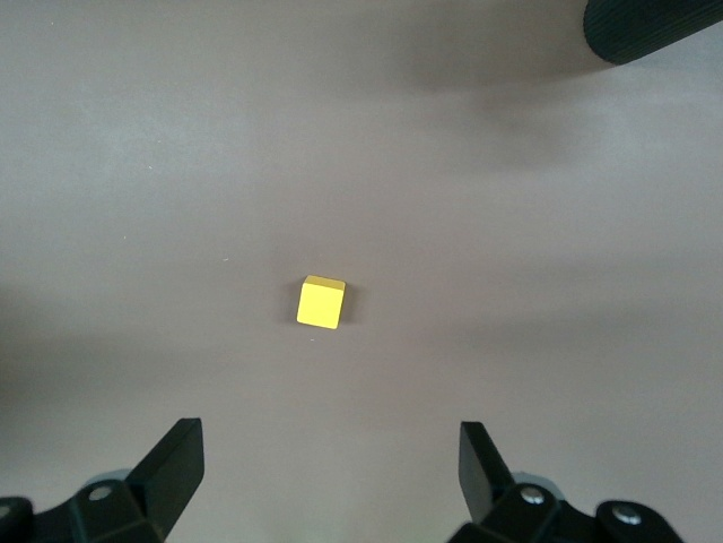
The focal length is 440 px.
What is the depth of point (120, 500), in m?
0.108
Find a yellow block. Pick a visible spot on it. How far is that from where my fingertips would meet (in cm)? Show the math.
Where the fingertips would meet: pixel (335, 432), depth ≈ 16.4 cm
Yellow block: pixel (322, 294), depth ≈ 52.2 cm
Ahead = object depth − fingertip depth = 52.2 − 16.4 = 35.8 cm
Right of the fingertips ≈ -3.9 cm
Down from the fingertips ≈ -3.4 cm
Total distance = √(ahead² + right² + down²) = √(35.8² + (-3.9)² + (-3.4)²) = 36.2 cm
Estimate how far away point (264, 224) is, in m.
0.555
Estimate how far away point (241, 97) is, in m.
0.525
